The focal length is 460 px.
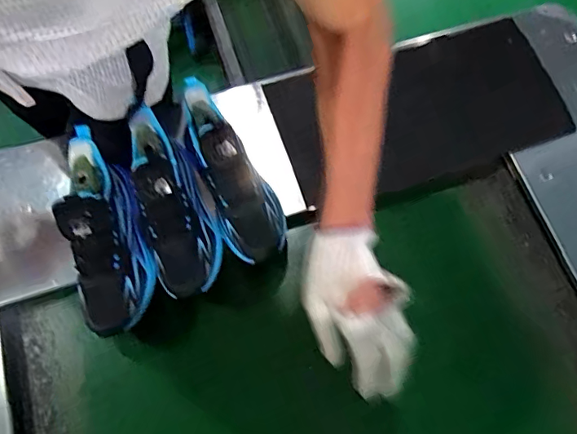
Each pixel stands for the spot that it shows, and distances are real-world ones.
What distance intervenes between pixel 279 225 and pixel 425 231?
10.12 inches

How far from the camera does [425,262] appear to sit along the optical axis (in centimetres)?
73.5

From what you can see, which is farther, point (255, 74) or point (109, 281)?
point (255, 74)

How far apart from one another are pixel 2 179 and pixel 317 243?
1.637 feet

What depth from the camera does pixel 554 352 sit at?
652 millimetres

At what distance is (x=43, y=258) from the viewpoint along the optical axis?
64.6 centimetres

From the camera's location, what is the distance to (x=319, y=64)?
18.09 inches

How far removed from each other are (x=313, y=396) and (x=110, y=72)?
1.591 ft

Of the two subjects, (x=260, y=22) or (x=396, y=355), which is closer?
(x=396, y=355)

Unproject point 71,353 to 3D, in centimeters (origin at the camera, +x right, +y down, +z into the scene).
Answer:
(-29.7, 18.7, 62.9)

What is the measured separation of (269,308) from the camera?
0.67m

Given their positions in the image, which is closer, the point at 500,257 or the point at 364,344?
the point at 364,344

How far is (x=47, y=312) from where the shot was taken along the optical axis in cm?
64.1

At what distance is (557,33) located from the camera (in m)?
0.79

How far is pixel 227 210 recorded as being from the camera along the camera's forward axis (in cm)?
60.1

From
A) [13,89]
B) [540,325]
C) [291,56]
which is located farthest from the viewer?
[291,56]

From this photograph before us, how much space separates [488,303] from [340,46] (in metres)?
0.46

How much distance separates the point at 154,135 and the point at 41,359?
1.123 ft

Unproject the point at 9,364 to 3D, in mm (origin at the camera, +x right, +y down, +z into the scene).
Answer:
(-374, 197, 616)

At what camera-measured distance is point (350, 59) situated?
1.354 feet

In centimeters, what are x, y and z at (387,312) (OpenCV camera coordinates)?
(10.2, 9.7, 47.2)

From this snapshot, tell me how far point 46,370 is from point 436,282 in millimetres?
578

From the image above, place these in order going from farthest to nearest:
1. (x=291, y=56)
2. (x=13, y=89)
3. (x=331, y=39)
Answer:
(x=291, y=56) > (x=13, y=89) > (x=331, y=39)
